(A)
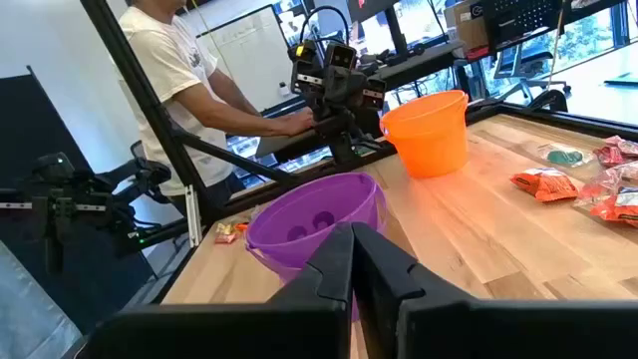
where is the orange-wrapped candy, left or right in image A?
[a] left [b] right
b
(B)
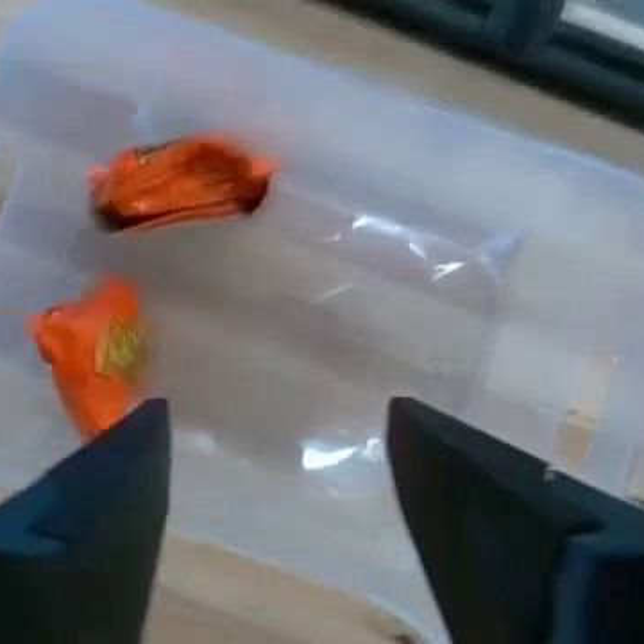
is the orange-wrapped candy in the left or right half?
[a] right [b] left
b
